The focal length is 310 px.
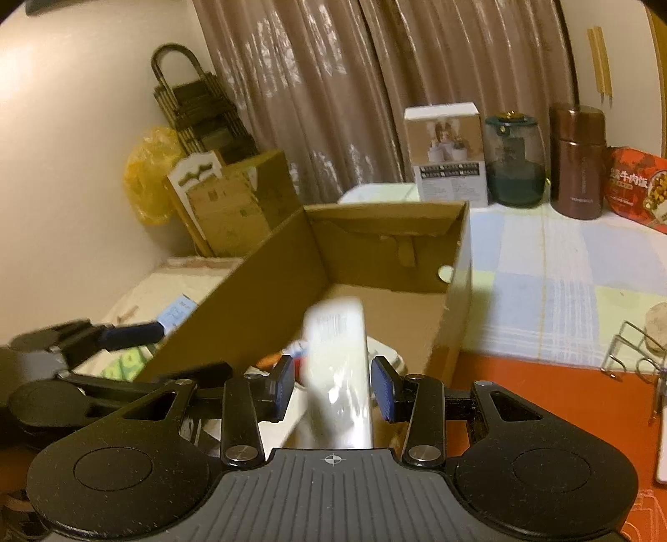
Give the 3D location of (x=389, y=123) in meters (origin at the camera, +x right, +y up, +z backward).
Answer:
(0.274, 0.803, -1.355)

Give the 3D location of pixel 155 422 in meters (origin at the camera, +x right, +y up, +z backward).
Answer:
(-0.042, -0.032, -0.061)

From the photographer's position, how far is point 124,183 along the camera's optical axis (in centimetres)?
126.1

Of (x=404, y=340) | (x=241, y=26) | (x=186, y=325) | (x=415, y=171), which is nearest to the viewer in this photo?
(x=186, y=325)

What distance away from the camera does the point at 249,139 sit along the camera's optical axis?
1811mm

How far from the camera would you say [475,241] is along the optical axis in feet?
1.491

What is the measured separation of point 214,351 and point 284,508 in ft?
0.905

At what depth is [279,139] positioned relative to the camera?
1699 millimetres

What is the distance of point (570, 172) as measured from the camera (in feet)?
1.272

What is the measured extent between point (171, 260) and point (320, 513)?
1.759m

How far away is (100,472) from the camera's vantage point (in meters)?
0.040

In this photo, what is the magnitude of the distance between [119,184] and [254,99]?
931 millimetres

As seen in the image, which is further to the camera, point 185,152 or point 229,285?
point 185,152

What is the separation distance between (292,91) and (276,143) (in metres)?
0.364

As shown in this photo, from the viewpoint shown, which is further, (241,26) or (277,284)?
(241,26)

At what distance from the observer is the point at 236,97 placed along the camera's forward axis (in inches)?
64.93

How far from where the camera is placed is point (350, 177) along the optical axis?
1.731 m

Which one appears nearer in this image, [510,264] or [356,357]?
[356,357]

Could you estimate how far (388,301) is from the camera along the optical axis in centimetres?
40.8

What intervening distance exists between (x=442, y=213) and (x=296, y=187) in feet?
5.599

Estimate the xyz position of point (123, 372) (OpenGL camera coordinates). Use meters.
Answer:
(-0.618, -0.248, -0.745)

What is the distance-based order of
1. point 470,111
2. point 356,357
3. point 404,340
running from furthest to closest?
1. point 470,111
2. point 404,340
3. point 356,357

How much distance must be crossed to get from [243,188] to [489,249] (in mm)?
944
